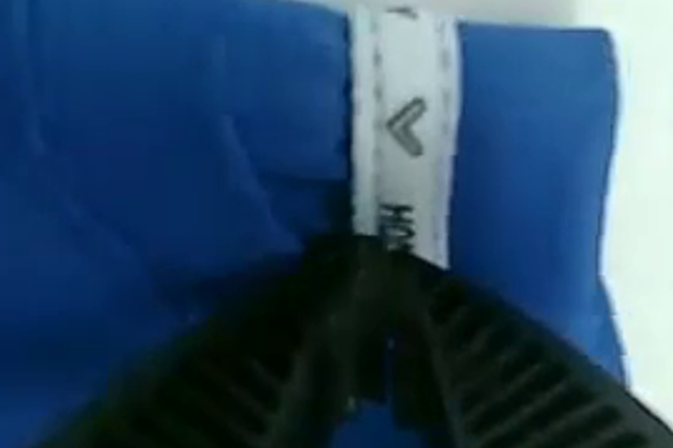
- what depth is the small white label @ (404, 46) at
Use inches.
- 4.5 inches
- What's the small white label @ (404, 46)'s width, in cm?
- 1.0 centimetres
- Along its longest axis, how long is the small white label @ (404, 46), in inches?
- 1.0 inches
